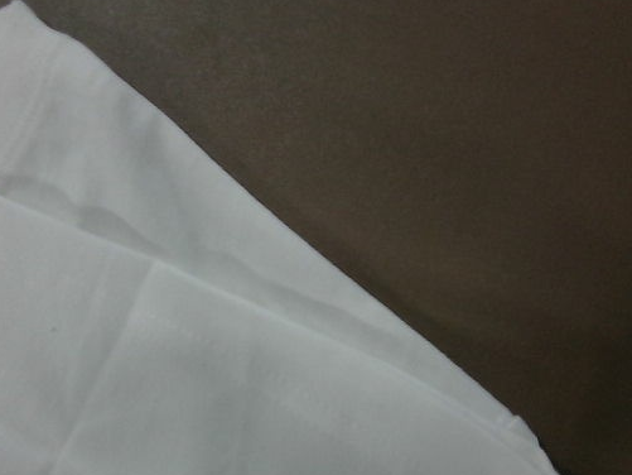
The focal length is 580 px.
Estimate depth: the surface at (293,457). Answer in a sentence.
The estimated depth of the surface at (293,457) from the camera is 0.156m.
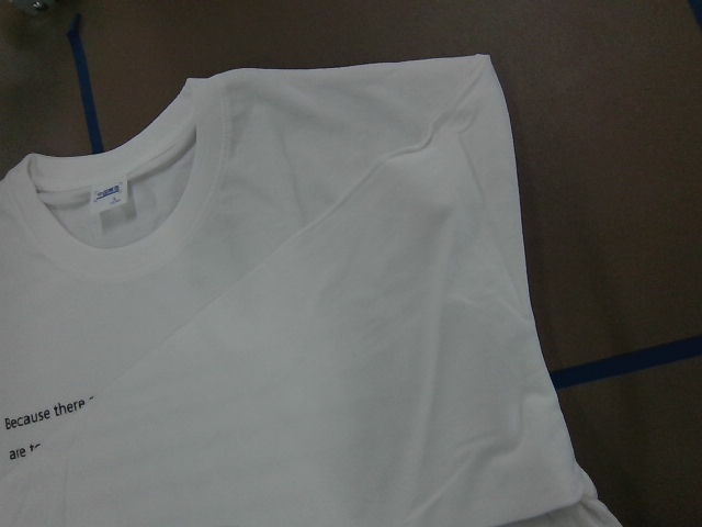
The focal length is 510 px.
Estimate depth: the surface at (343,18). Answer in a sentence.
The estimated depth of the surface at (343,18) from the camera is 0.339m.
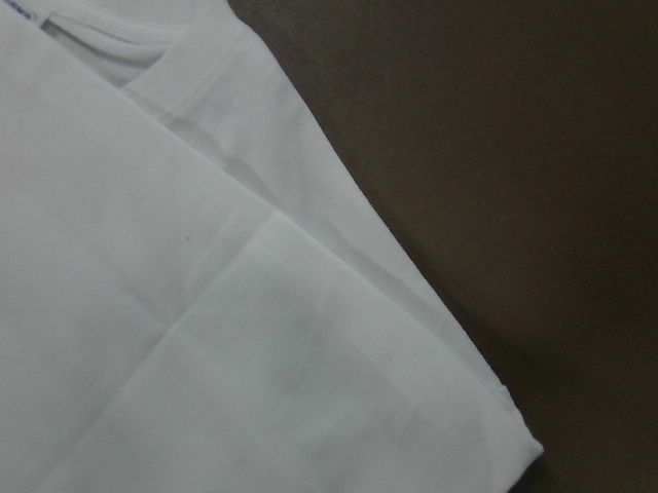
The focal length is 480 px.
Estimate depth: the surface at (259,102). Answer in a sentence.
The estimated depth of the surface at (259,102) from the camera is 0.201m.
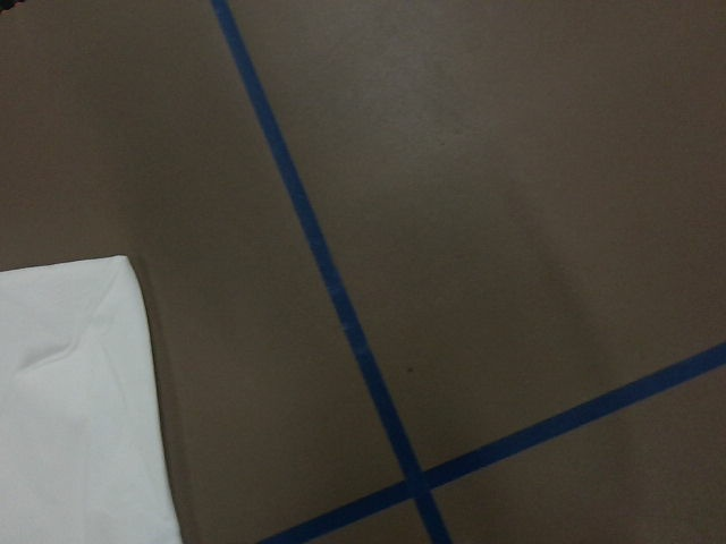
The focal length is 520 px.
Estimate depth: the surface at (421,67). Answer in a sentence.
The estimated depth of the surface at (421,67) from the camera is 0.314m.
